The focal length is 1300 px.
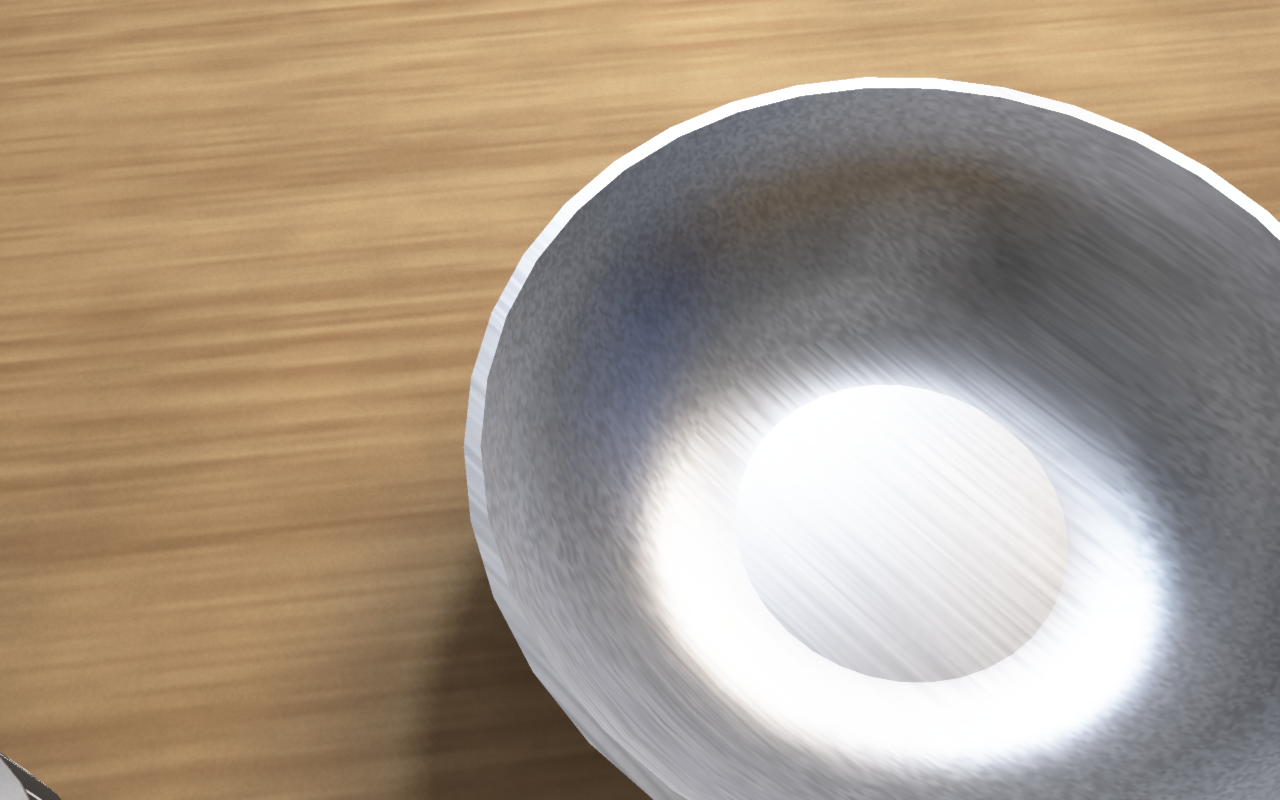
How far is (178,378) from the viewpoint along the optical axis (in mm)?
294

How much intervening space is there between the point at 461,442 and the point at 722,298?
66 millimetres

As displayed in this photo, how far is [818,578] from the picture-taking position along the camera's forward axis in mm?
262

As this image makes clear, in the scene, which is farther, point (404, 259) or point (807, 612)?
point (404, 259)

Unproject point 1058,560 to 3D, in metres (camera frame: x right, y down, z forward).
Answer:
(0.085, 0.033, 0.264)

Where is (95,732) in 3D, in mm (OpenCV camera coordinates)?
(-105, 64, 251)

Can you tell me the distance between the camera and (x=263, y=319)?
30.2cm

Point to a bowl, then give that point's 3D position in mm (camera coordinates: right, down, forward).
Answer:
[895,456], at (55, 12, 277)

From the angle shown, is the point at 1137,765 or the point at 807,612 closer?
the point at 1137,765

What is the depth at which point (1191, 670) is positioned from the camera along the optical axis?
24.1cm

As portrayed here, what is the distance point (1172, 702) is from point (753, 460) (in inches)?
3.67

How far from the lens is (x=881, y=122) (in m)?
0.28

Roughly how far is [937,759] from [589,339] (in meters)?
0.11

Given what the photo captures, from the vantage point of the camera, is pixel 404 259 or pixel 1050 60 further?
pixel 1050 60

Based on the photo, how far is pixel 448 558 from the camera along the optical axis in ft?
0.89

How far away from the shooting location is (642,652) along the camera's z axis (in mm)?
242

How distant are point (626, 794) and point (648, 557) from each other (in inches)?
1.80

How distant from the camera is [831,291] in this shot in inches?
11.49
